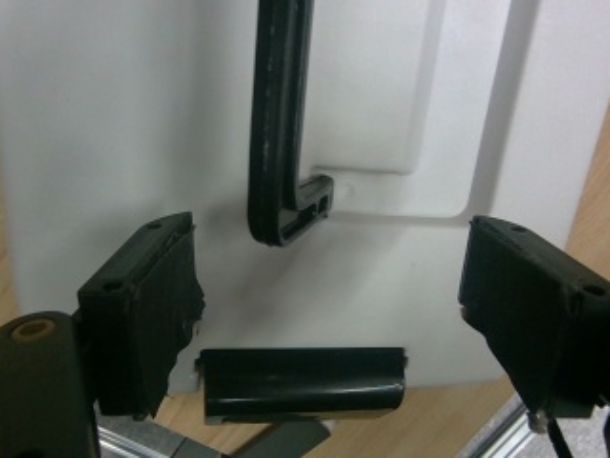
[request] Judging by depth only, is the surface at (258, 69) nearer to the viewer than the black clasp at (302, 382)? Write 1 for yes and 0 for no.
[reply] 1
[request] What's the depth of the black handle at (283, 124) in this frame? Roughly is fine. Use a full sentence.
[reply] Relative to the camera, the black handle at (283, 124) sits at a depth of 0.07 m.
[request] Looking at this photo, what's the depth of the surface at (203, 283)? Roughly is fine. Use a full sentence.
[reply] The camera is separated from the surface at (203, 283) by 0.13 m.
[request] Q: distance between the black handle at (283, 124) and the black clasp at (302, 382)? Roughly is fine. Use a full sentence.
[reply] Going straight from the black handle at (283, 124) to the black clasp at (302, 382) covers 0.09 m.
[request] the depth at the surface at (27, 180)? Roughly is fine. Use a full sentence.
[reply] From the viewpoint of this photo, the surface at (27, 180) is 0.11 m away.
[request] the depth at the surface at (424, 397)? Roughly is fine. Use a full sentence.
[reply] Looking through the camera, the surface at (424, 397) is about 0.18 m away.
